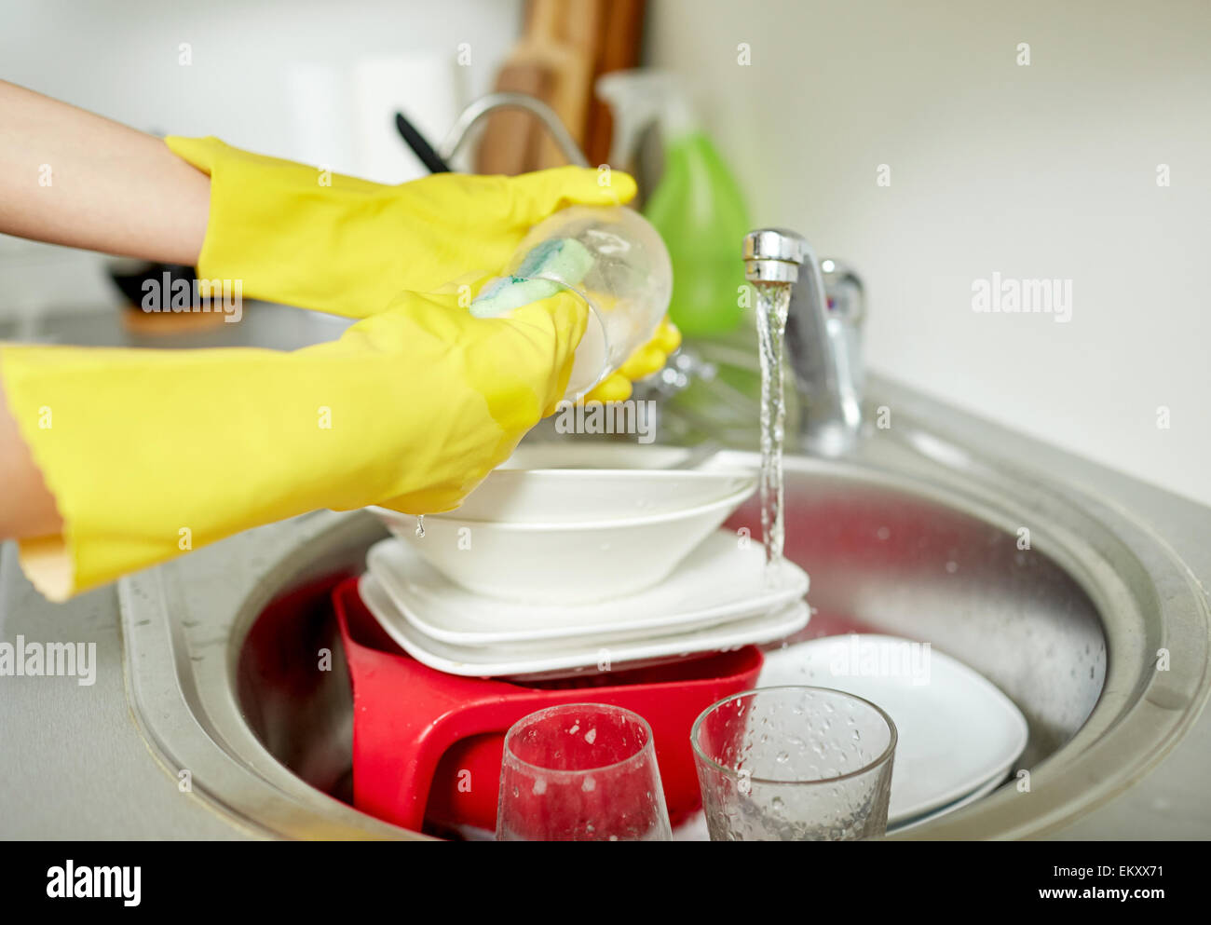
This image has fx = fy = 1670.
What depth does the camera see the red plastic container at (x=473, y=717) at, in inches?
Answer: roughly 29.9 in
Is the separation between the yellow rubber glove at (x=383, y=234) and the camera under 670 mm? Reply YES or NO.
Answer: NO
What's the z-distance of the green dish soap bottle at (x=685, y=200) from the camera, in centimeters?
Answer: roughly 135.1 cm
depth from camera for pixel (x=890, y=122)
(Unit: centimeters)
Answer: roughly 113.9 cm
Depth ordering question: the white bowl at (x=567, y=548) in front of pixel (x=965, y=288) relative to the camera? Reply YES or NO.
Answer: YES
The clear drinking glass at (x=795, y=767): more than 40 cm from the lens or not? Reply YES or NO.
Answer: YES
